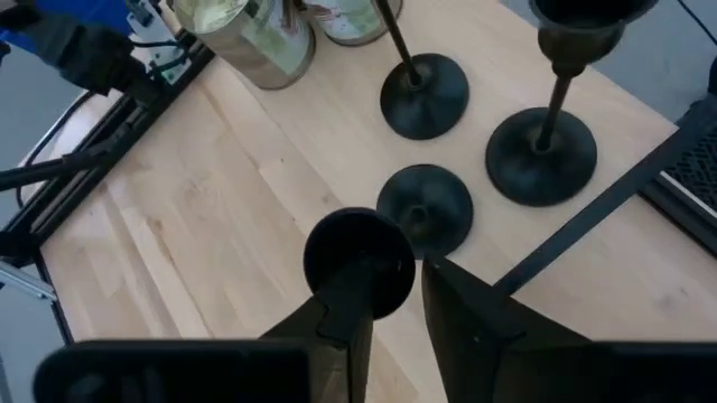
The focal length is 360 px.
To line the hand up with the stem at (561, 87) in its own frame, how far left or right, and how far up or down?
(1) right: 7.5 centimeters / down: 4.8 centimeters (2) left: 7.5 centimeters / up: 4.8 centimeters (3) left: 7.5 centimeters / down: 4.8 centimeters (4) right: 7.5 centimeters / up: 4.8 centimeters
4
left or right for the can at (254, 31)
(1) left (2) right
1
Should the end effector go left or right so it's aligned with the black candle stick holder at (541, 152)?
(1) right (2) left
1
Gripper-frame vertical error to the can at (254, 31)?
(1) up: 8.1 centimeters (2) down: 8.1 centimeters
1
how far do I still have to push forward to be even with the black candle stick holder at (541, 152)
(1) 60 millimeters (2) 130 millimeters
2
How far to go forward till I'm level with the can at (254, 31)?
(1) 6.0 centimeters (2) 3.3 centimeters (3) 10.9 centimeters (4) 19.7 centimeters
4
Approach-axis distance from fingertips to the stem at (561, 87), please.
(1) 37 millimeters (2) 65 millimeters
2
